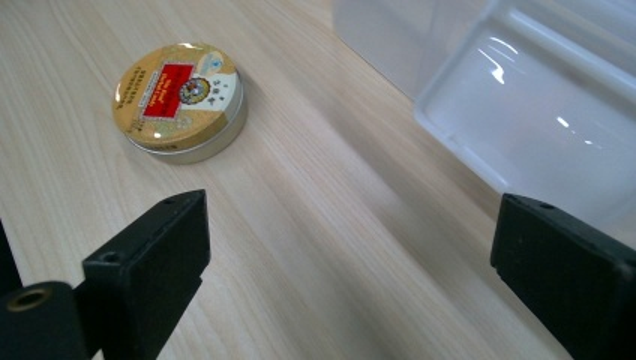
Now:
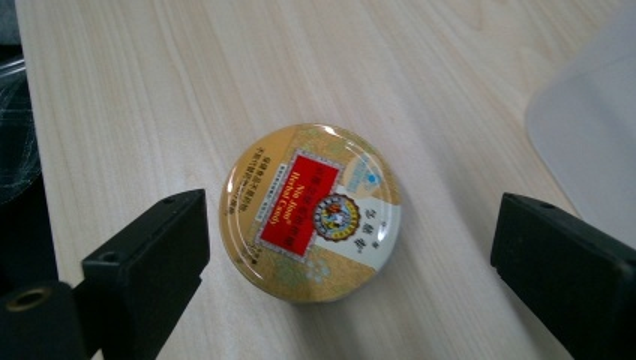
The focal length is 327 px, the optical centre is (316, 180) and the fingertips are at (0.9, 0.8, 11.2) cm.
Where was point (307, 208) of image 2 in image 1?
[174, 91]
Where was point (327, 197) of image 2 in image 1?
[187, 81]
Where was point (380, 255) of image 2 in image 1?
[225, 102]
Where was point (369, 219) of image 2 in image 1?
[216, 86]
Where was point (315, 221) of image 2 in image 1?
[180, 96]
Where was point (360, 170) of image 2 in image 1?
[208, 61]
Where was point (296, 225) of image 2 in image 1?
[167, 102]
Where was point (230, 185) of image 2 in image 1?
[117, 94]
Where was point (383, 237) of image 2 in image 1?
[226, 93]
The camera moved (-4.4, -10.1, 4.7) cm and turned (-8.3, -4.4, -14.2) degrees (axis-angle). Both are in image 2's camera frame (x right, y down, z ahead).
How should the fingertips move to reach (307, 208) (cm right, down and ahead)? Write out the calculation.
In image 1: (174, 91)
Lens distortion: small
With the camera's turn undone = (174, 91) rotated by (8.3, 4.4, 14.2) degrees = (228, 11)
Parallax in y = 11 - 208 = -197 px
Pixels from centre = 11 - 180 = -169 px
Depth = (focal length × move down - pixels from centre × move ahead) / parallax = (327 × (-10.1) - (-169) × 4.7) / (-197) = (-3302.7 - (-794.3)) / (-197) = -2508.4 / (-197) = 12.7 cm
Right of the camera = (x - centre x) × depth / focal length = (307 - 316) × 12.7 / 327 = -0.3 cm
Down from the camera = (y - centre y) × depth / focal length = (208 - 180) × 12.7 / 327 = 1.1 cm
From the fingertips = (right, down, depth) - fingertips = (-0.3, 1.1, 12.7) - (0.9, 0.8, 11.2) = (-1.2, 0.3, 1.5) cm
Is that point where the fingertips would close? maybe
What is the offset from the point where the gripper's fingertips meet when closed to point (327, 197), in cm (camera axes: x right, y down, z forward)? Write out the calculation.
In image 1: (187, 81)
Lens distortion: small
With the camera's turn undone = (187, 81) rotated by (8.3, 4.4, 14.2) degrees = (243, 3)
Parallax in y = 3 - 197 = -194 px
Pixels from centre = 3 - 180 = -177 px
Depth = (focal length × move down - pixels from centre × move ahead) / parallax = (327 × (-10.1) - (-177) × 4.7) / (-194) = (-3302.7 - (-831.9)) / (-194) = -2470.8 / (-194) = 12.7 cm
Right of the camera = (x - centre x) × depth / focal length = (327 - 316) × 12.7 / 327 = 0.4 cm
Down from the camera = (y - centre y) × depth / focal length = (197 - 180) × 12.7 / 327 = 0.7 cm
From the fingertips = (right, down, depth) - fingertips = (0.4, 0.7, 12.7) - (0.9, 0.8, 11.2) = (-0.5, -0.1, 1.5) cm
Is that point where the fingertips would close? maybe
